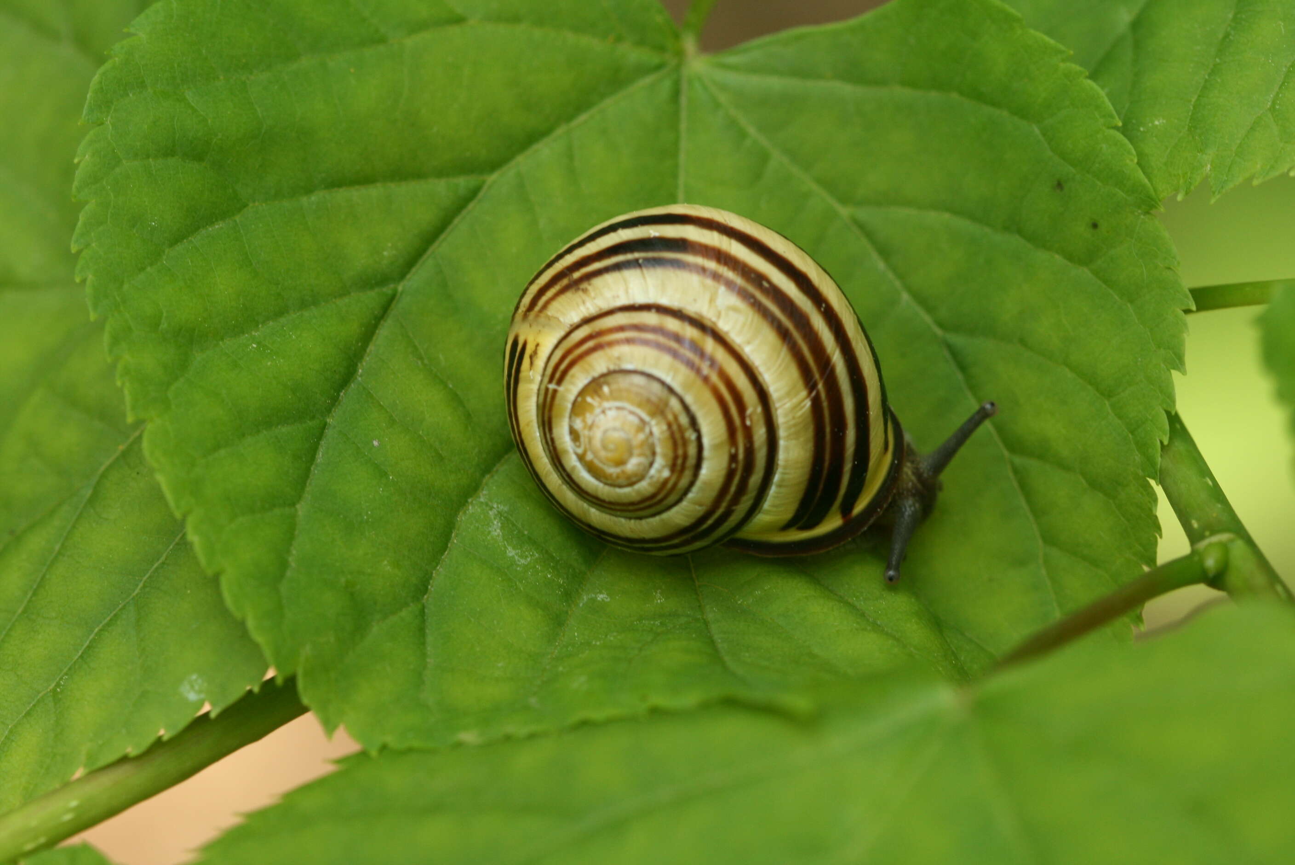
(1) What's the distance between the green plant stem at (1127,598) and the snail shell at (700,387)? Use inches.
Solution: Around 0.9 in
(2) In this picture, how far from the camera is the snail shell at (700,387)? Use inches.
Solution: Around 3.1 in
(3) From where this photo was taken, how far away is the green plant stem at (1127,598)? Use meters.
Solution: Around 0.071 m
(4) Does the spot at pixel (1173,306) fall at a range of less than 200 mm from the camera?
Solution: Yes
